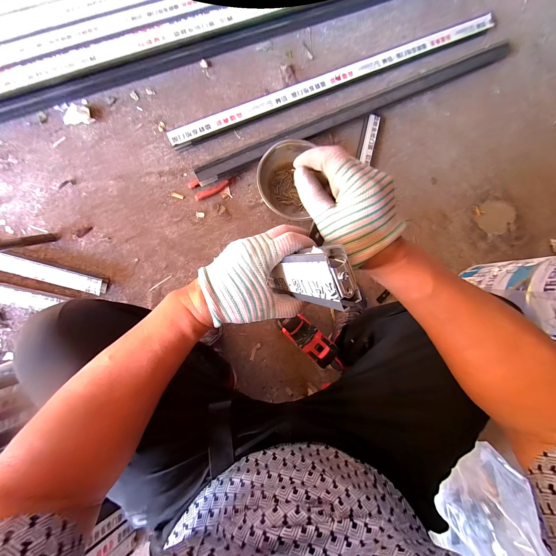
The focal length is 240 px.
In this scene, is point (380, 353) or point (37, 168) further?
point (37, 168)

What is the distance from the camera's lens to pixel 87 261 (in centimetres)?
66.9

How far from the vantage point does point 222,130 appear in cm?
70.9

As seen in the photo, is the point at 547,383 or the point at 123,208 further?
the point at 123,208

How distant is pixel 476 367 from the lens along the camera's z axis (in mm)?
232

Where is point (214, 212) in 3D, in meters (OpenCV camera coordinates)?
(-0.193, -0.198, 0.719)

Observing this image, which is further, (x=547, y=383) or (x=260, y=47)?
(x=260, y=47)

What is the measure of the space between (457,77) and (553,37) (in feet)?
1.362

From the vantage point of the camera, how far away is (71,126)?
66.7 centimetres

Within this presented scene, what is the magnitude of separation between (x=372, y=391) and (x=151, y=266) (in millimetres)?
644

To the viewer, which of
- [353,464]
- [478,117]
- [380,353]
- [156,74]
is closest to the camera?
[353,464]

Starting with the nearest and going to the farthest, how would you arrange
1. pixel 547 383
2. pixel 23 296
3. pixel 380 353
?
pixel 547 383 < pixel 380 353 < pixel 23 296

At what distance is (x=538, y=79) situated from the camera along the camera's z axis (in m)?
0.845

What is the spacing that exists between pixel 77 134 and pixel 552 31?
1615mm

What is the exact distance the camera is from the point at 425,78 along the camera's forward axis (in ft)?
2.499

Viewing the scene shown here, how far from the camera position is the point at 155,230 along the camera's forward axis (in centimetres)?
69.6

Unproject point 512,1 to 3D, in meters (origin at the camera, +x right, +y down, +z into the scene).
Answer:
(0.817, -0.965, 0.830)

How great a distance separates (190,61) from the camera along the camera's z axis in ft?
2.330

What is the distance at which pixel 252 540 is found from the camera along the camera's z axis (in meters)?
0.219

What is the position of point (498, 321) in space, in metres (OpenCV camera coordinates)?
(0.207, 0.041, 0.223)

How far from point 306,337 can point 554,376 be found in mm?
346

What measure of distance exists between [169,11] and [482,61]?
96.6cm

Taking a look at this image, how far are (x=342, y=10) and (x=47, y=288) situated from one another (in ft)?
4.058
